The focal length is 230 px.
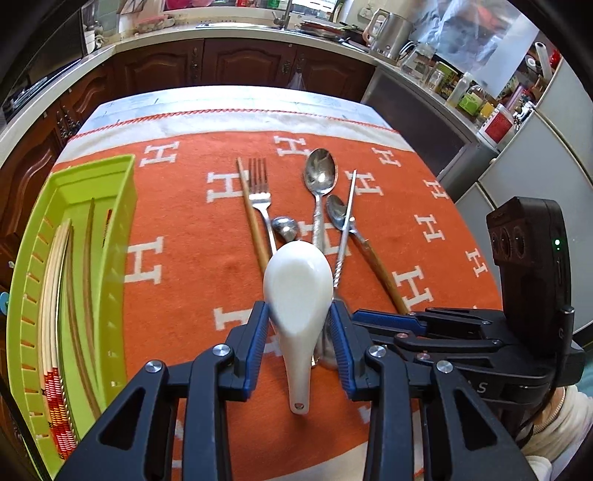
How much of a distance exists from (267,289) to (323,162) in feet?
0.604

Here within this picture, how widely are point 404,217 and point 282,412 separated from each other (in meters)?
0.262

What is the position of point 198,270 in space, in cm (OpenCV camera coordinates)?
(-7.8, 1.5, 17.3)

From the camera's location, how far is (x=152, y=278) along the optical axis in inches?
6.19

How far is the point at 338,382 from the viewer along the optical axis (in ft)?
0.506

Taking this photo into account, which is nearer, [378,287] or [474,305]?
[378,287]

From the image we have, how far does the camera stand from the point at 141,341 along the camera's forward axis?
0.430ft

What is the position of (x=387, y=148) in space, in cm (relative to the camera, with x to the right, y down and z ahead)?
(17.1, -19.3, 37.0)

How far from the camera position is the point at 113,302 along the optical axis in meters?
0.121

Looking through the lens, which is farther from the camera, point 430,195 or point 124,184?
point 430,195

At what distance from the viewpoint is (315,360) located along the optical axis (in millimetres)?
159

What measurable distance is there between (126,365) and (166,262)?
91 millimetres

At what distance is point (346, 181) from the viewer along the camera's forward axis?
277 mm

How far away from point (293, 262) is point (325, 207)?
0.426ft

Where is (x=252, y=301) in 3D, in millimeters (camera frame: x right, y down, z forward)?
(-33, 39, 172)

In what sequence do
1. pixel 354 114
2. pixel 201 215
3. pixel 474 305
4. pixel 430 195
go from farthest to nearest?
1. pixel 354 114
2. pixel 430 195
3. pixel 474 305
4. pixel 201 215

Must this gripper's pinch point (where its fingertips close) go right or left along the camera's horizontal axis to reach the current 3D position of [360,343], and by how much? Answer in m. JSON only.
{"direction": "right", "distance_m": 0.026}

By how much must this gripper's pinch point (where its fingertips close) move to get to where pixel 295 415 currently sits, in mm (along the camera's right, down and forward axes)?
(1, 84, 4)

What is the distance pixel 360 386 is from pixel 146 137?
34.7 centimetres

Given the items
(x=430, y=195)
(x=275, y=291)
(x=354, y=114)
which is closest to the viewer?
(x=275, y=291)

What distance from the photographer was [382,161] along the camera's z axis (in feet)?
1.097

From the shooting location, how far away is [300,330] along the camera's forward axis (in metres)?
0.111

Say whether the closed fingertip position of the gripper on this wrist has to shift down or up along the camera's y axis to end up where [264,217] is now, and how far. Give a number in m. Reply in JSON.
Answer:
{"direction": "up", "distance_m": 0.067}

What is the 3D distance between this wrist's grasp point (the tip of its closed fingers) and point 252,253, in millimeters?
80

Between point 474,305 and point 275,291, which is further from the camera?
point 474,305

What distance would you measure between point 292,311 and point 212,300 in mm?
78

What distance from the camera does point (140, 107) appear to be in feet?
0.911
